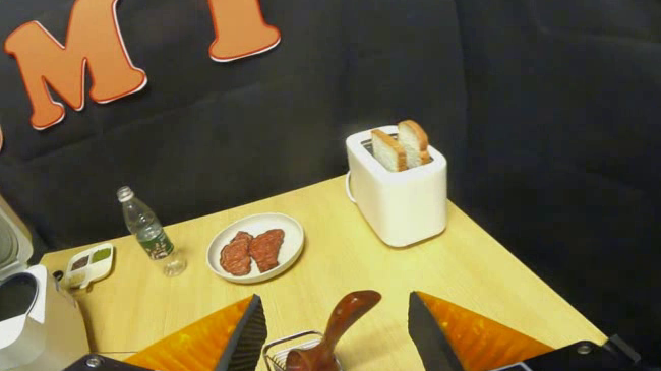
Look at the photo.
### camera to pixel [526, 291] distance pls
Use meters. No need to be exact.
0.40 meters

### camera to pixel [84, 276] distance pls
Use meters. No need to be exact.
0.61 meters

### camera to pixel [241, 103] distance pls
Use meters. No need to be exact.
0.71 meters

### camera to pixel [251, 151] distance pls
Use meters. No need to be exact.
0.78 meters

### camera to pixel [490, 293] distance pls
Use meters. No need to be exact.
0.42 meters

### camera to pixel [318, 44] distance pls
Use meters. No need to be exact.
0.69 meters

